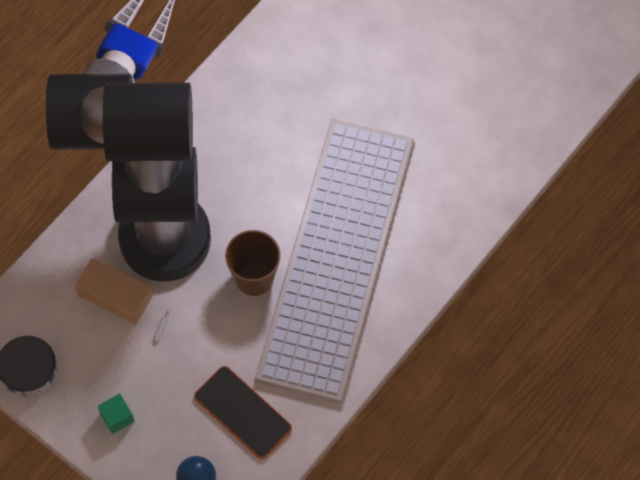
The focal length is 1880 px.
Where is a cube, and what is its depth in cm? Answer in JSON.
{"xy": [116, 413], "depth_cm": 265.1}
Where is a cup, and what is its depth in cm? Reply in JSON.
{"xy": [253, 261], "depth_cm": 277.7}
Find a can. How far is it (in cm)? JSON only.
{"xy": [27, 366], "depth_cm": 267.9}
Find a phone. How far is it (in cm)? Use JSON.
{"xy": [243, 412], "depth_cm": 268.3}
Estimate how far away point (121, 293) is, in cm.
271.7
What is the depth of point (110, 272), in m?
2.730
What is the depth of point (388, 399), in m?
3.533
